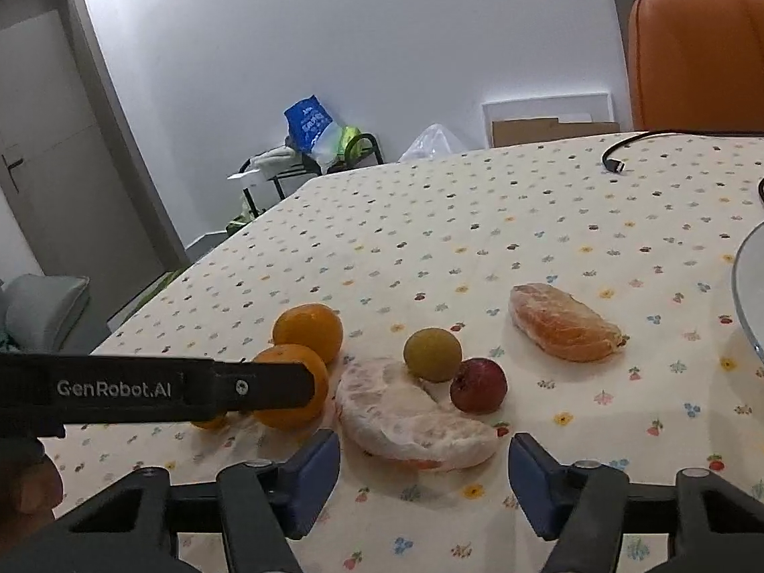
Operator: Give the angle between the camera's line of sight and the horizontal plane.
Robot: 28°
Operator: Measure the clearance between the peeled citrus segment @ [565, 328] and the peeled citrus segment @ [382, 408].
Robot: 4.9 cm
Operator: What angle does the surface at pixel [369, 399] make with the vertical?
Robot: 72°
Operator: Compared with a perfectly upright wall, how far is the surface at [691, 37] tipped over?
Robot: 28°
